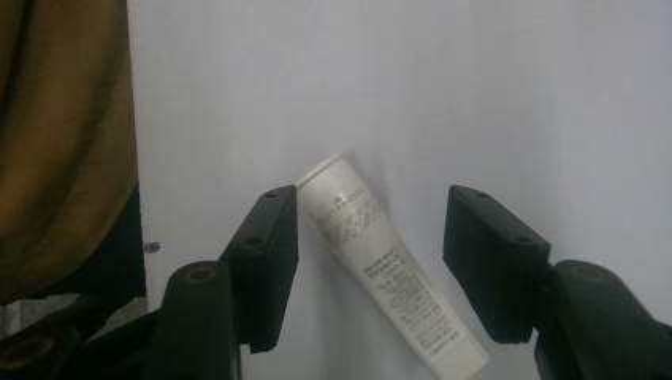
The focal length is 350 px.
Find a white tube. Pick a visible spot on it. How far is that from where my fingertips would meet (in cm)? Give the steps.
Where the fingertips would meet: pixel (363, 209), depth ≈ 11.2 cm
White tube: pixel (339, 206), depth ≈ 11.0 cm
Forward = object depth - fingertip depth = 11.0 - 11.2 = -0.2 cm
Right of the fingertips ≈ -0.7 cm
Down from the fingertips ≈ -0.1 cm
Straight-line distance = √(forward² + right² + down²) = √((-0.2)² + (-0.7)² + (-0.1)²) = 0.7 cm
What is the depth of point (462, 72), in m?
0.137
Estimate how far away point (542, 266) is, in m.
0.064
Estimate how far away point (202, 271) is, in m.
0.066
